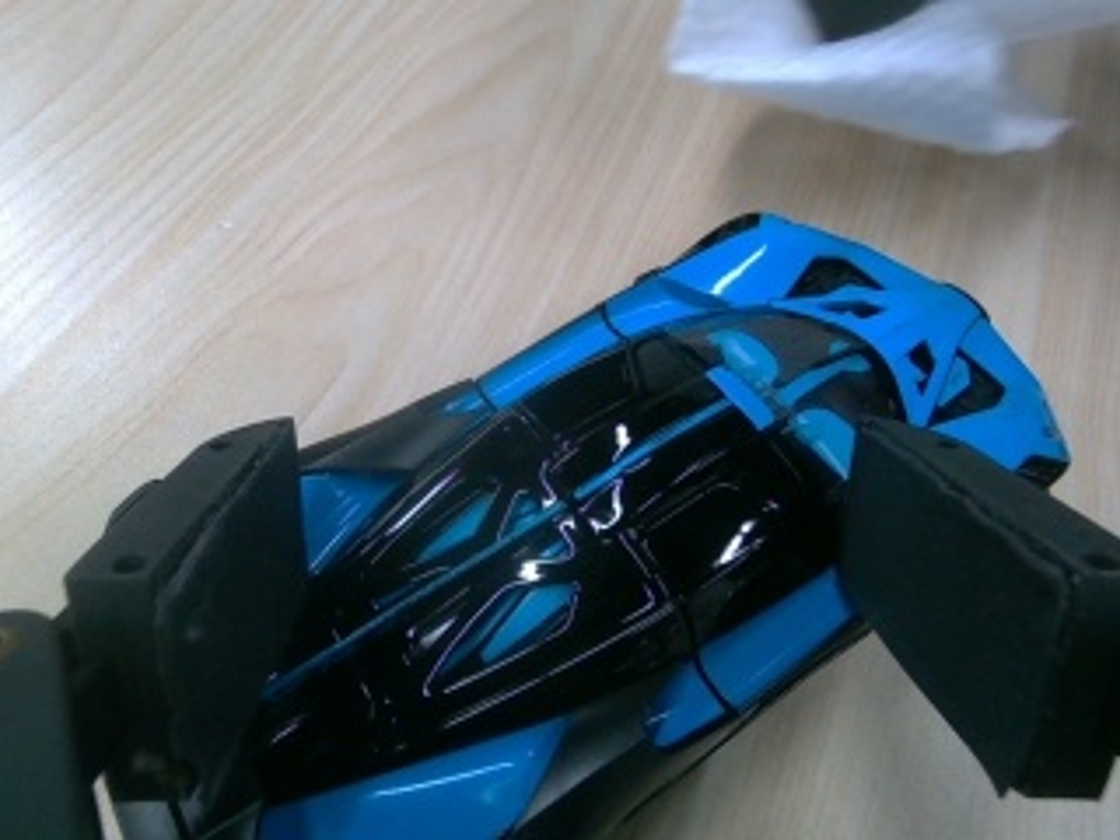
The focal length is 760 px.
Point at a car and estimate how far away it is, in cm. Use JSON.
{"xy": [575, 600], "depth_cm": 8.3}
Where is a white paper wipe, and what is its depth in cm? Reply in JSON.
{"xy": [911, 78], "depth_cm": 13.0}
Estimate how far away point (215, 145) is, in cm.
19.2
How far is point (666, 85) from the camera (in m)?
0.20
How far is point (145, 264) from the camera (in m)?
0.17
